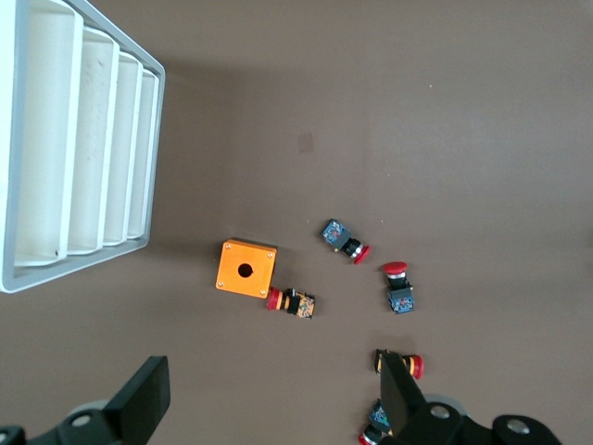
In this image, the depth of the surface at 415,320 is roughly 59.9 cm.
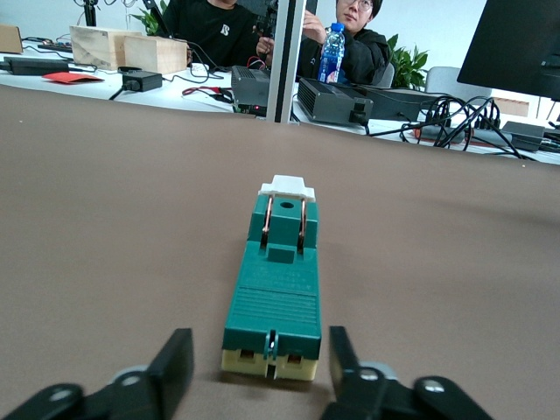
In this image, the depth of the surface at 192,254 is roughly 23.2 cm.
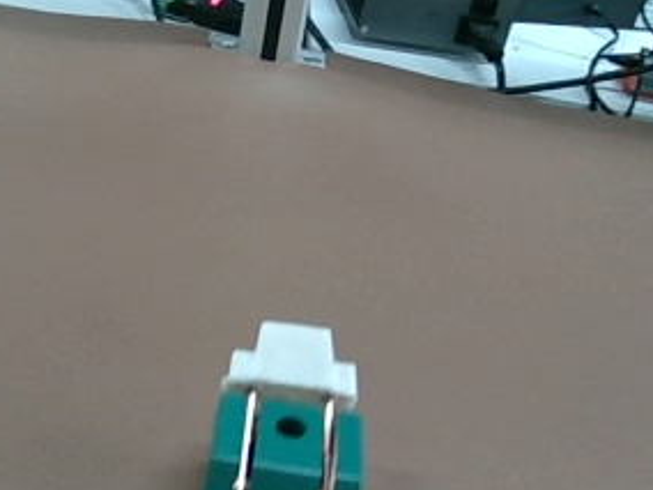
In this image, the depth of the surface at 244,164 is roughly 46.4 cm.
